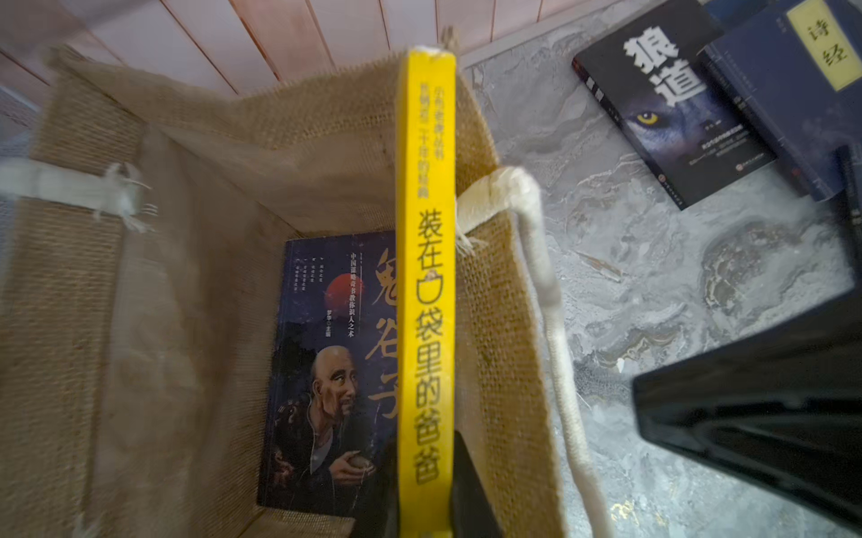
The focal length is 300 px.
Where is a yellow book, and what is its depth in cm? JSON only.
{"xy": [426, 92], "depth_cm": 6.2}
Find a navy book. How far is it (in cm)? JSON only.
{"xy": [333, 379], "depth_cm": 24.9}
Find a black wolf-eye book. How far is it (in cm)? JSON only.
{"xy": [680, 122], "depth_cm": 32.3}
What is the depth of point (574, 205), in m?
0.330
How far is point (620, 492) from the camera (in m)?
0.271
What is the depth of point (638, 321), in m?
0.299
